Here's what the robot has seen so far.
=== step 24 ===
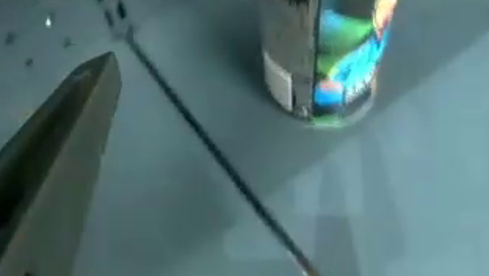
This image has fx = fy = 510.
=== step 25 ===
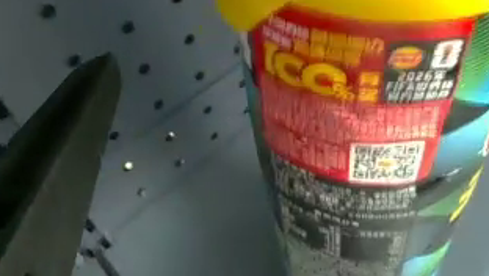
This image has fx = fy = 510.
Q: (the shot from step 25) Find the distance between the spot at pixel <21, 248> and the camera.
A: 8.0 centimetres.
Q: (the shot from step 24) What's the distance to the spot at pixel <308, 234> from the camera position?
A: 26.2 centimetres.
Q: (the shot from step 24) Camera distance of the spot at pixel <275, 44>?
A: 24.4 centimetres.
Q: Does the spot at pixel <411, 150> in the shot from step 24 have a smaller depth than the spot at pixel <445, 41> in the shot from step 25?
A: No.
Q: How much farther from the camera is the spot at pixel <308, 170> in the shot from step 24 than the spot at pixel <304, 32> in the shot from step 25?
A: 20.3 centimetres.
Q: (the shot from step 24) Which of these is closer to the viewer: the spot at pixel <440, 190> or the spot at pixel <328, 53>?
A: The spot at pixel <328, 53>.
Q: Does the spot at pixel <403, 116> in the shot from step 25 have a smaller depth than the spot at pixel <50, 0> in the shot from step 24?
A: Yes.
